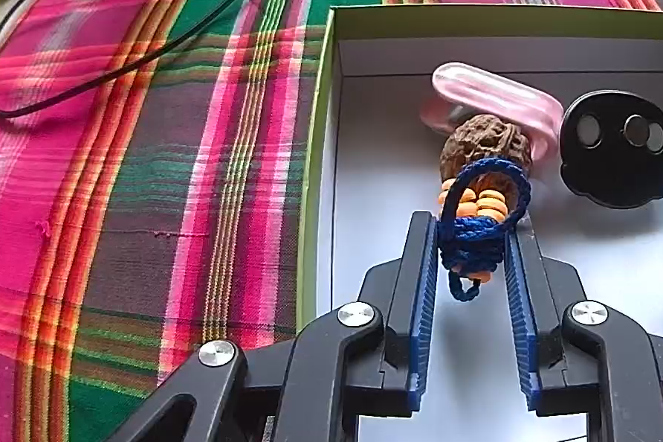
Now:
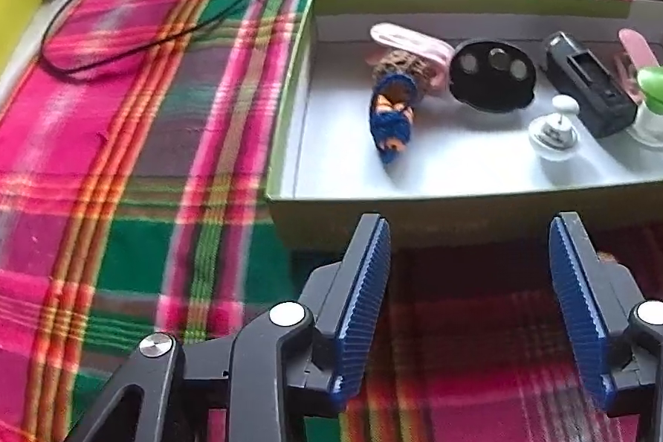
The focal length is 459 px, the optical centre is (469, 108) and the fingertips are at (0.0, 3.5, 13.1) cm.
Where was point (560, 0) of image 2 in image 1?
out of view
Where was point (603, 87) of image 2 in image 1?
out of view
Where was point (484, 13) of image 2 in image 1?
[582, 36]
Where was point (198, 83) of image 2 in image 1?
[166, 146]
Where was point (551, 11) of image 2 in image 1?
out of view
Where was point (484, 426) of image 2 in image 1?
out of view
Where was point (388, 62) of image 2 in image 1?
[469, 140]
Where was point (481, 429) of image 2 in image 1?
out of view
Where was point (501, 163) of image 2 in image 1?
[637, 293]
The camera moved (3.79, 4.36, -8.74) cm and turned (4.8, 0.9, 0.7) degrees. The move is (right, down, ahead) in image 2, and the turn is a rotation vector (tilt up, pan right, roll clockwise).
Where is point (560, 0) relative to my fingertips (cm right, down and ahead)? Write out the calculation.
Match in image 1: out of view, so can't triangulate
Estimated depth ≈ 27.7 cm
Right of the camera ≈ 5.7 cm
Down from the camera ≈ -6.7 cm
From the fingertips = (right, down, depth) - fingertips = (5.7, -6.7, 27.7) - (0.0, 3.5, 13.1) = (5.7, -10.2, 14.6) cm
Would closing now pinch that exact spot? no
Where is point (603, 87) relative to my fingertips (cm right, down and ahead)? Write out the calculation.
Match in image 1: out of view, so can't triangulate
Estimated depth ≈ 23.5 cm
Right of the camera ≈ 7.1 cm
Down from the camera ≈ -1.1 cm
From the fingertips = (right, down, depth) - fingertips = (7.1, -1.1, 23.5) - (0.0, 3.5, 13.1) = (7.1, -4.6, 10.4) cm
Would closing now pinch that exact spot? no
